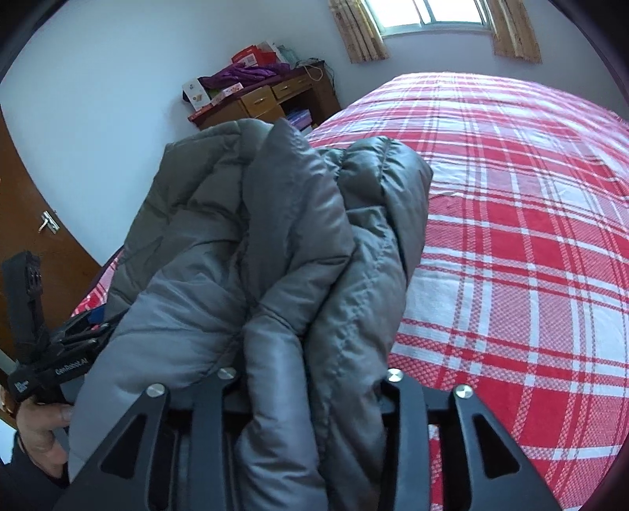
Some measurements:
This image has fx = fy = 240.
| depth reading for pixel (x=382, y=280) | 10.0 centimeters. |
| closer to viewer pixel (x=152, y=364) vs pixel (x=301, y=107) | Pixel (x=152, y=364). |
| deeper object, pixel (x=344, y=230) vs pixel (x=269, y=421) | Pixel (x=344, y=230). |
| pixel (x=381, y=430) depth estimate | 6.5 centimeters. |
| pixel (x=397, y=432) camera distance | 5.4 centimeters. |
